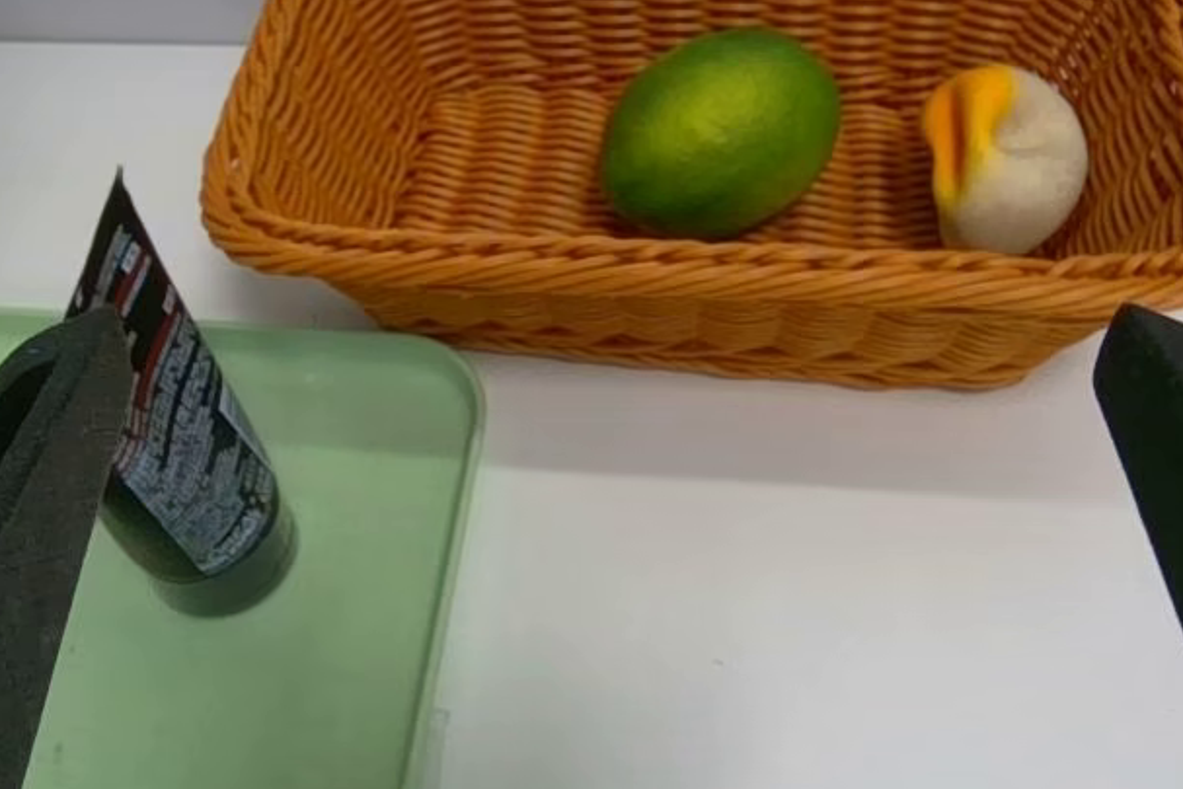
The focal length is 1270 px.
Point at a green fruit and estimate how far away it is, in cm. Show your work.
Location: (718, 143)
Edge pixels: (607, 132), (837, 132)
Apparent span = 837 - 607 = 230 px
Physical span ≈ 7.5 cm
Distance from the camera = focal length × physical span / apparent span = 1270 × 7.5 / 230 = 41.4 cm
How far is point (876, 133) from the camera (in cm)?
47.4
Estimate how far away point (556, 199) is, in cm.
46.8
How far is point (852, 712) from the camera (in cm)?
35.7
